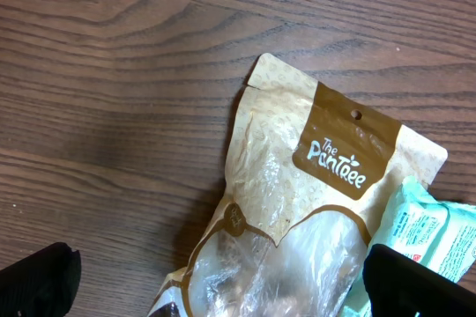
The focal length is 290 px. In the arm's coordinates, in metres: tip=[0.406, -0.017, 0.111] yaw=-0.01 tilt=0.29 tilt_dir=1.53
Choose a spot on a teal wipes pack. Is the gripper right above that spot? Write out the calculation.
Teal wipes pack: pixel (436, 232)
Where the gripper would land: (209, 178)
Offset right in the picture ≈ 0.145 m
Offset up in the picture ≈ -0.025 m
Picture right, in the arm's axes = (cos(yaw), sin(yaw)) = (cos(-0.01), sin(-0.01)) = (1.000, -0.010)
Picture up, in the arm's axes = (-sin(yaw), cos(yaw)) = (0.010, 1.000)
Move = offset right × picture right + offset up × picture up = 0.145 × (1.000, -0.010) + (-0.025) × (0.010, 1.000) = (0.145, -0.026) m
Target = tip + move = (0.406, -0.017) + (0.145, -0.026) = (0.551, -0.043) m
Length of the move = √(0.145² + (-0.026)²) = 0.147 m
Lined up (within 0.02 m)? 0.147 ≥ 0.02, so no
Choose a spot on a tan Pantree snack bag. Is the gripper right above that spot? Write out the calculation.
Tan Pantree snack bag: pixel (323, 155)
Where the gripper would land: (209, 178)
Offset right in the picture ≈ 0.072 m
Offset up in the picture ≈ 0.023 m
Picture right, in the arm's axes = (cos(yaw), sin(yaw)) = (cos(-0.01), sin(-0.01)) = (1.000, -0.010)
Picture up, in the arm's axes = (-sin(yaw), cos(yaw)) = (0.010, 1.000)
Move = offset right × picture right + offset up × picture up = 0.072 × (1.000, -0.010) + 0.023 × (0.010, 1.000) = (0.072, 0.022) m
Target = tip + move = (0.406, -0.017) + (0.072, 0.022) = (0.478, 0.005) m
Length of the move = √(0.072² + 0.022²) = 0.075 m
Lined up (within 0.02 m)? 0.075 ≥ 0.02, so no
